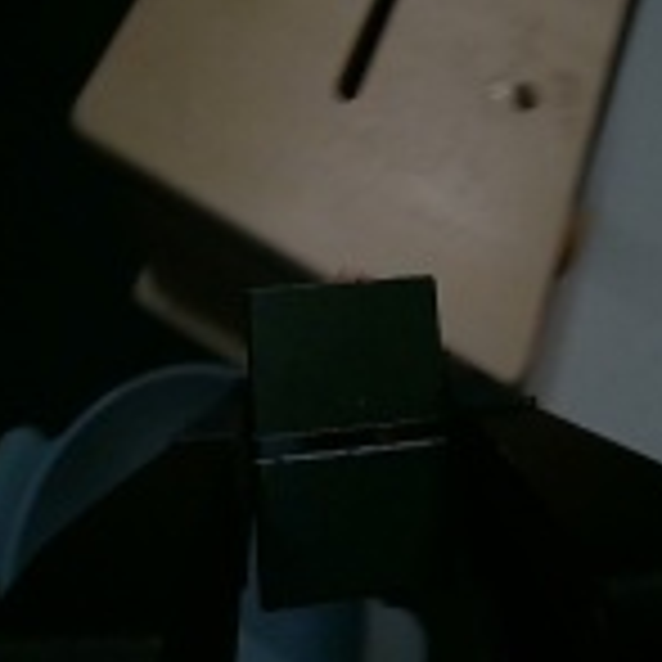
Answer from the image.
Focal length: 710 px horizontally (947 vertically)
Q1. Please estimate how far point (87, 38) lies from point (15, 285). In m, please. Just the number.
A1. 0.126

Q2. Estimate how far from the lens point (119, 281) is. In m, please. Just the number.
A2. 0.384

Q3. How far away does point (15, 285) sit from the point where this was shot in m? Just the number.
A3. 0.383

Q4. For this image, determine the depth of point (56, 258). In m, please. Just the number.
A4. 0.387

